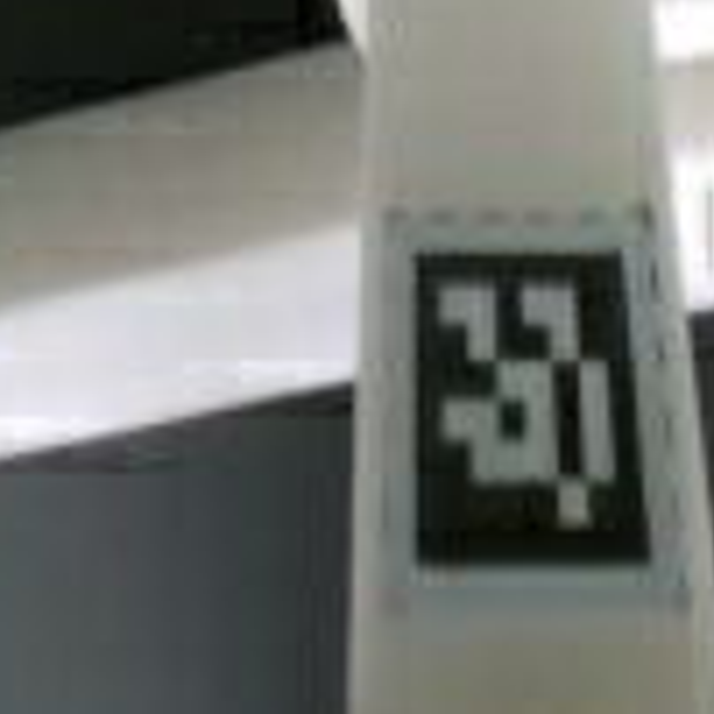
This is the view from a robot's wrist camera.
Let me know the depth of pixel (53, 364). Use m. The depth of pixel (53, 364) is 0.208 metres.
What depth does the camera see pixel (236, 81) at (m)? Pixel (236, 81) sits 0.211 metres from the camera.
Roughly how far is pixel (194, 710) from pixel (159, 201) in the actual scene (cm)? The distance of pixel (194, 710) from pixel (159, 201) is about 12.2 centimetres.
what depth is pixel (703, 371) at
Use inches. Pixel (703, 371) sits 9.2 inches from the camera.
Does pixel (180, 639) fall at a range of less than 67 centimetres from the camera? Yes.
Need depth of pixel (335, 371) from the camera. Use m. Relative to the camera, pixel (335, 371) sits at a depth of 0.201 metres.
